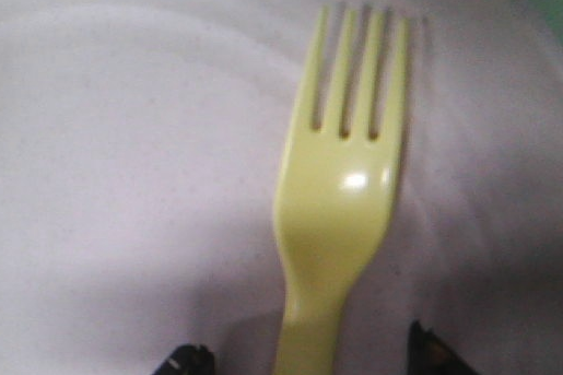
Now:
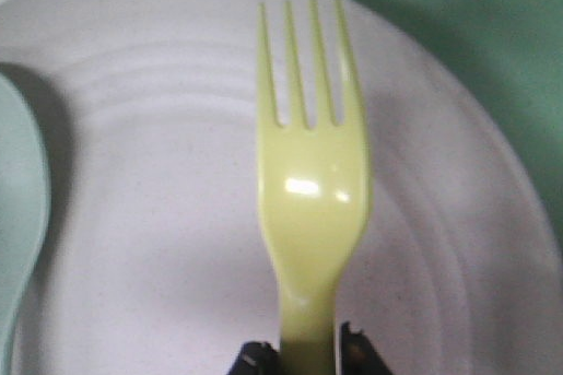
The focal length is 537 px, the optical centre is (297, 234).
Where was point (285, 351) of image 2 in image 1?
on the gripper
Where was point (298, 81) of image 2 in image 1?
moved
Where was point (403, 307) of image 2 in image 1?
[404, 286]
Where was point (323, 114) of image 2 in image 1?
moved
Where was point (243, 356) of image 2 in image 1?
on the gripper
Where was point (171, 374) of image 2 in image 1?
out of view
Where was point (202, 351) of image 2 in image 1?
[136, 363]
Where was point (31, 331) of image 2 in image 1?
out of view
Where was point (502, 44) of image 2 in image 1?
out of view
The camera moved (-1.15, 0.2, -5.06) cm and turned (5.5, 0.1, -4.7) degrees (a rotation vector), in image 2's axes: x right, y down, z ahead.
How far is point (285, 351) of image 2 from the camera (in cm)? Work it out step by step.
Same point in image 1: it moves with the camera, so can't triangulate
Estimated depth ≈ 11.1 cm
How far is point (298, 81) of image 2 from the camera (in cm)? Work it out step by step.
Same point in image 1: it moved, so can't triangulate
Estimated depth ≈ 11.9 cm
